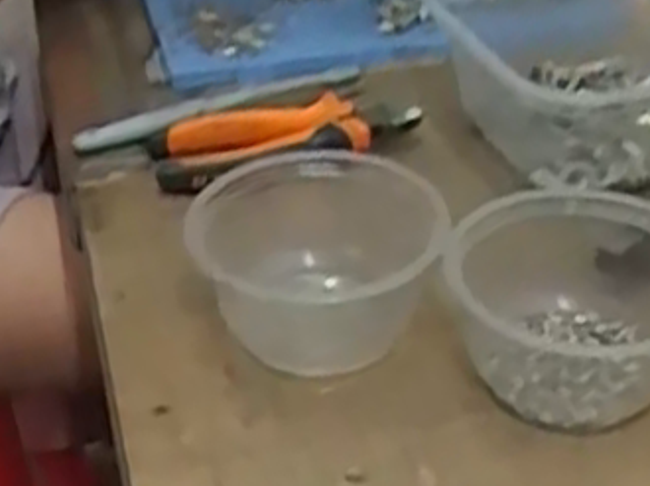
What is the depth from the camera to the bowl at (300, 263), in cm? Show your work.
Opposite edges: (182, 229), (450, 229)
Physical size parallel to the image plane ≈ 12.3 cm
Size in pixels = 450 - 182 = 268 px
Focal length ≈ 1300 px
Depth = focal length * physical size / size in pixels = 1300 * 12.3 / 268 = 59.7 cm
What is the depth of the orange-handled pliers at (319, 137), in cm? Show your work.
Opposite edges: (156, 181), (423, 114)
Physical size parallel to the image plane ≈ 15.6 cm
Size in pixels = sqrt((423 - 156)^2 + (181 - 114)^2) = 275 px
Depth = focal length * physical size / size in pixels = 1300 * 15.6 / 275 = 73.7 cm
